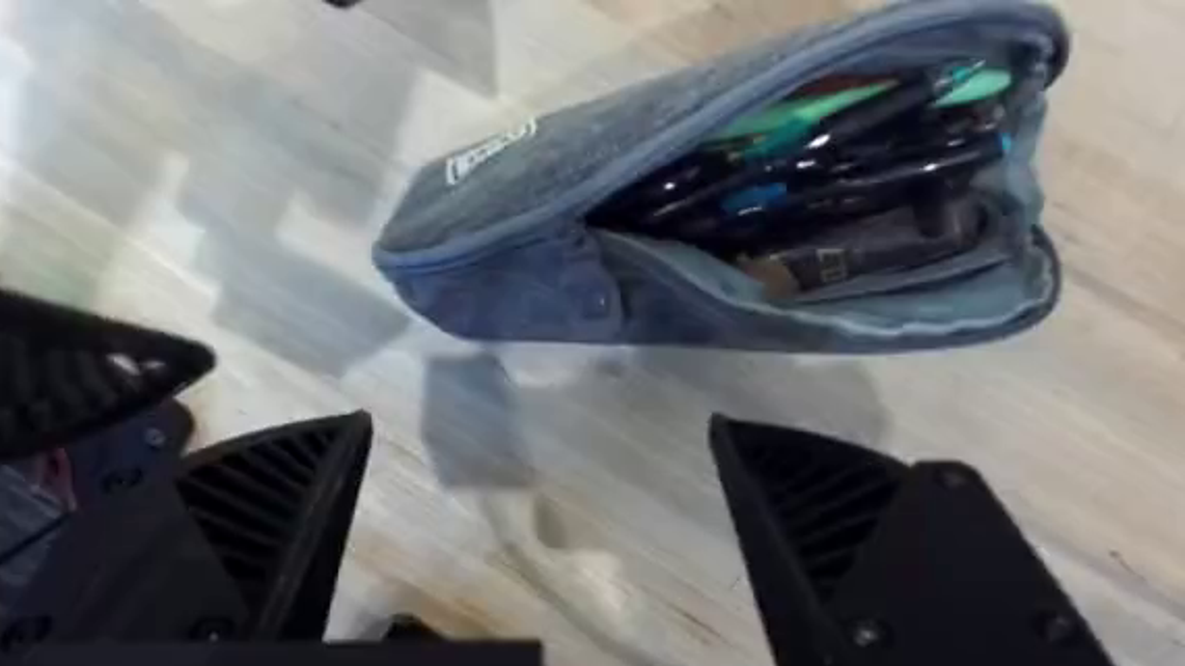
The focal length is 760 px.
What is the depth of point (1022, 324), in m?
0.219
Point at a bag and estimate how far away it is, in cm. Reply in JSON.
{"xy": [729, 198], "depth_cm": 26.4}
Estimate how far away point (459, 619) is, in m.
0.355
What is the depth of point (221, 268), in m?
0.343
